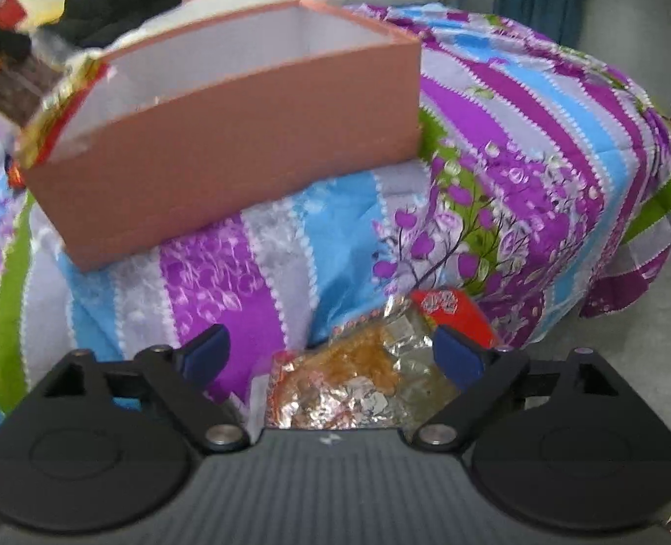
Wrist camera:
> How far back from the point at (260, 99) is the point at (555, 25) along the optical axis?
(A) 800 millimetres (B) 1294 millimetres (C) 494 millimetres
B
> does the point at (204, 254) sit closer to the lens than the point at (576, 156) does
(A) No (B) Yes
B
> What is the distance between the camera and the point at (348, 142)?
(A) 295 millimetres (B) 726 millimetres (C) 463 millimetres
A
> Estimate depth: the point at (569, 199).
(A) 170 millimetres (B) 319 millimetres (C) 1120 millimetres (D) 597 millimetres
B
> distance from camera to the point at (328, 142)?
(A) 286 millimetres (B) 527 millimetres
A
